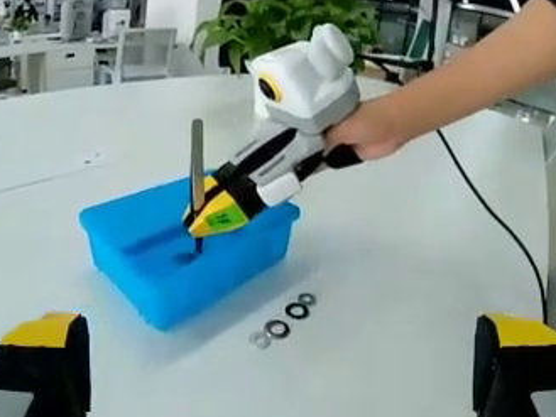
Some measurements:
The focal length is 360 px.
The estimated depth of the spot at (252, 66) from the camera is 0.283 meters.
A string stretched from the spot at (252, 375) to the spot at (252, 66) would measure 0.240 meters.
Between the spot at (125, 56) and the spot at (278, 107), the distance is 2.499 meters.
The distance between the lens and the spot at (541, 140) is 1.057 meters.
When the spot at (125, 56) and the spot at (252, 375) are compared by camera distance, the farther is the spot at (125, 56).
By my estimate, the spot at (279, 230) is 0.317 meters from the camera.
The camera depth at the spot at (278, 107) is 0.289 meters.
The camera is separated from the spot at (103, 151) by 0.518 meters.
